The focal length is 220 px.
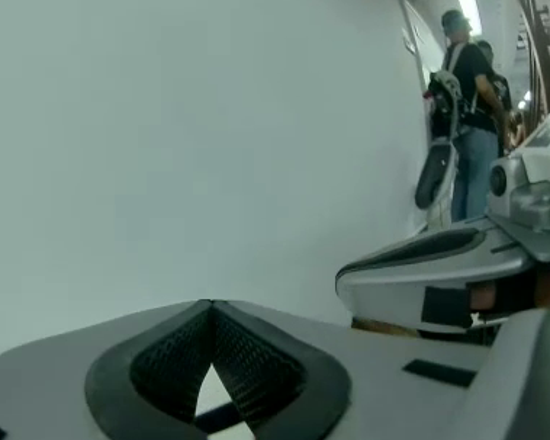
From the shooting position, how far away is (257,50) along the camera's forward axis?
0.535 metres

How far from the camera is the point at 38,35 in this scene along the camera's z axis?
17.7 cm

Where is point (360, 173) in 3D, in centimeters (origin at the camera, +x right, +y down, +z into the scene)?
(37.1, -19.0, 94.7)

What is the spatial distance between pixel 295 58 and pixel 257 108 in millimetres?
264

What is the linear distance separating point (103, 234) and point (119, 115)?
0.844 ft

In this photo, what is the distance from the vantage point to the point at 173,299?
0.481m

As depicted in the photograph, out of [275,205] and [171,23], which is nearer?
[171,23]

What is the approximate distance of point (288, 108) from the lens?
63.6 centimetres

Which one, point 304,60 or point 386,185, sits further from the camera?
point 386,185

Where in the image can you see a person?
(472, 113)

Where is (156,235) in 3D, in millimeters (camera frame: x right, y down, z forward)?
(-258, 41, 436)

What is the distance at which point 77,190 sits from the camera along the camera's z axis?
31.1 centimetres

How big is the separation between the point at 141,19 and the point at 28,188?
1.502 feet

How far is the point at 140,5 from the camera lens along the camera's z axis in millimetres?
302

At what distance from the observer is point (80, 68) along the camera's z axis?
0.262 m

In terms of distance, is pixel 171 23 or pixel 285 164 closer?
pixel 171 23

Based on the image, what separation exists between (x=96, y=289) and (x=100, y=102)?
0.407 meters

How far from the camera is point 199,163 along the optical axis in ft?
1.564
